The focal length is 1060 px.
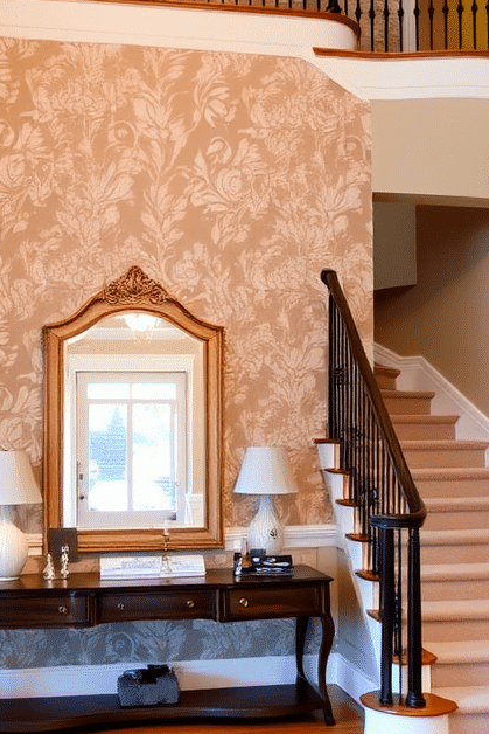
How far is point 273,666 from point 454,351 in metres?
2.90

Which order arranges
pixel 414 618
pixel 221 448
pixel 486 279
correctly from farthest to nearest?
pixel 486 279 > pixel 221 448 > pixel 414 618

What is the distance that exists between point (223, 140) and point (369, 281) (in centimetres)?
114

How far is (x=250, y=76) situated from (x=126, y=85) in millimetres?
701

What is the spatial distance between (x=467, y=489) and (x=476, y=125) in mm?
2222

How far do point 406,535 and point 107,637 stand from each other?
1.64 meters

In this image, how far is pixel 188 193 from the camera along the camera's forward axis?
5718 millimetres

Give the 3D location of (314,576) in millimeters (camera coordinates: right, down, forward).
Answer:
(331, 1009, 5255)

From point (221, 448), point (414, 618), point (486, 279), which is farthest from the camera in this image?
point (486, 279)

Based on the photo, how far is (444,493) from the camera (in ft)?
22.0

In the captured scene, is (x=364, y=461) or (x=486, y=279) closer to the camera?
(x=364, y=461)

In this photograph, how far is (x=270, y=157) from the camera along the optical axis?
5.85 meters

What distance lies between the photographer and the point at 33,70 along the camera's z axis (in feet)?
18.1

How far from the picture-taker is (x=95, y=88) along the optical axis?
5.60 metres

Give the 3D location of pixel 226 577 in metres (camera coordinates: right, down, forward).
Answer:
(-0.09, 1.02, 5.23)

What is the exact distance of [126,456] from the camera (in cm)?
556

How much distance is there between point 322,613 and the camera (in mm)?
5244

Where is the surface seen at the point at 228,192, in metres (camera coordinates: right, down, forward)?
(-0.09, -0.96, 5.78)

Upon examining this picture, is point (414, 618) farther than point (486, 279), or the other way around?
point (486, 279)

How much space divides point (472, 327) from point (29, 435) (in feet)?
11.1

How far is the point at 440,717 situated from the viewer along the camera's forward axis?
15.8 ft

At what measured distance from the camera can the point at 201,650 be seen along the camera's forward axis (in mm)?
5684

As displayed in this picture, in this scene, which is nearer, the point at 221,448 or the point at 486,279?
the point at 221,448
